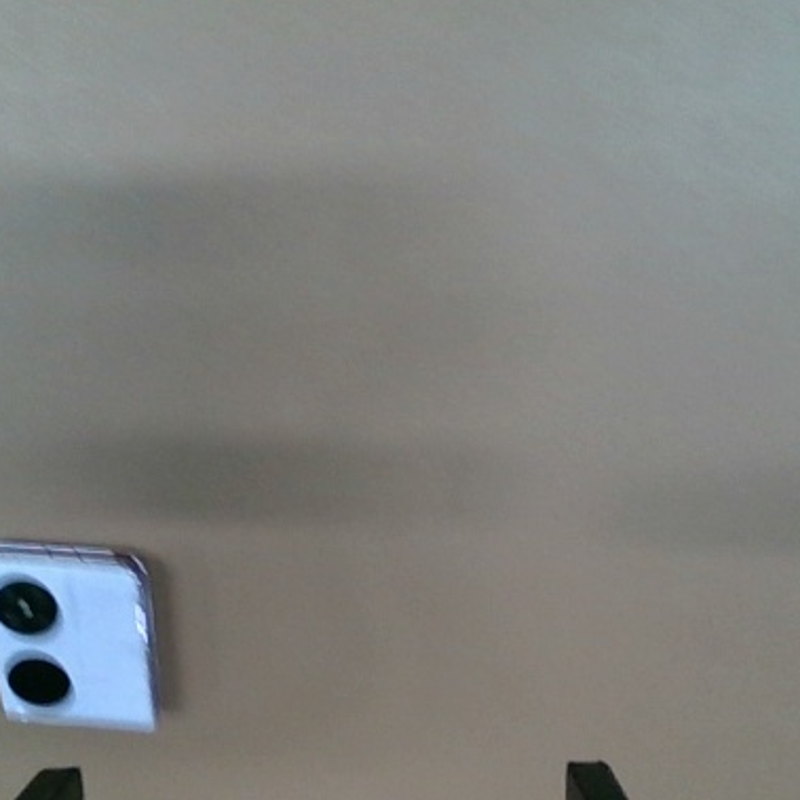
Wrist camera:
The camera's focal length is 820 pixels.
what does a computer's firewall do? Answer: it filters network traffic to block connections that aren't allowed.
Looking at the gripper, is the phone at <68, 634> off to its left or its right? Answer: For the phone at <68, 634>, it's left.
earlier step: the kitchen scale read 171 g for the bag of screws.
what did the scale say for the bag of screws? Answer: it read 171 g.
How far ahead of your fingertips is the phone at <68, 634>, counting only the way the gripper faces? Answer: 189 millimeters forward.
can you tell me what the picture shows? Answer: a pale, phone-like object with two dark round circles sits at the left edge of a plain surface, with two dark gripper tips at the bottom.
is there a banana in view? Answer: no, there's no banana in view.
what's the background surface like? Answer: it's a plain, smooth greyish-beige surface with some soft shadows.
